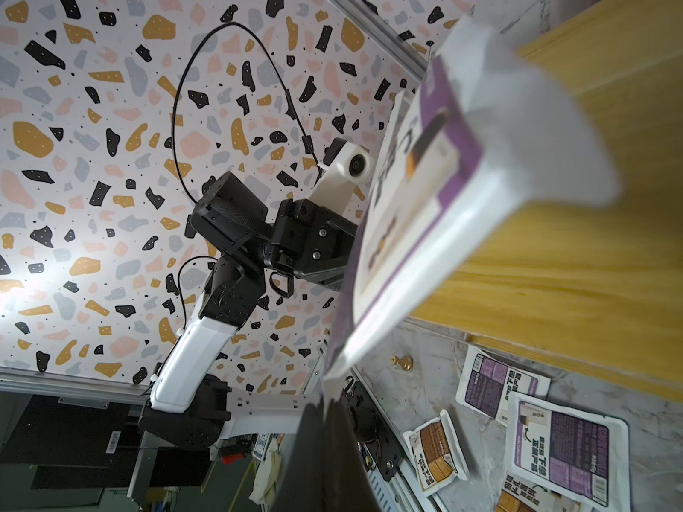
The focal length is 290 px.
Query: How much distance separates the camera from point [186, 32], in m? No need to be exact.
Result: 0.56 metres
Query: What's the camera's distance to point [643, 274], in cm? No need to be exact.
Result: 13 centimetres
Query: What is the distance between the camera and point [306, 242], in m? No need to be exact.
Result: 0.27 metres
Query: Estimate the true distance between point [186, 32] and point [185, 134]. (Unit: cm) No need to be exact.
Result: 18 centimetres
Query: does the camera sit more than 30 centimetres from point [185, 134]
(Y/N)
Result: Y
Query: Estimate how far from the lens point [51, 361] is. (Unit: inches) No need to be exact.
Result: 25 inches
